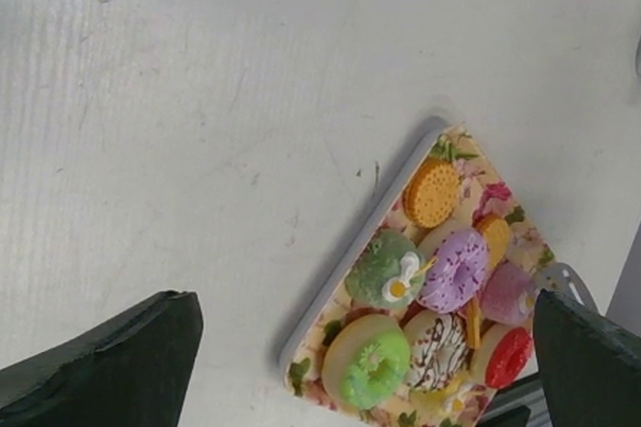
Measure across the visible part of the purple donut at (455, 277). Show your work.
Real size ≈ 6.6 cm
Edges: (436, 312), (477, 231)
Size in pixels = √((477 - 436)² + (312 - 231)²) = 91 px
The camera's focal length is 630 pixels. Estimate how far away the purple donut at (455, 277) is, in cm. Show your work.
Distance = focal length · real size / size in pixels = 630 · 6.6 / 91 = 45.7 cm
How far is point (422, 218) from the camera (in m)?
0.438
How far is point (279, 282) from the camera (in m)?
0.388
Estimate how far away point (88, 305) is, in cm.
30.6
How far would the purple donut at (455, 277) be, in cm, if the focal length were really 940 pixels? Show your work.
Distance = focal length · real size / size in pixels = 940 · 6.6 / 91 = 68.2 cm
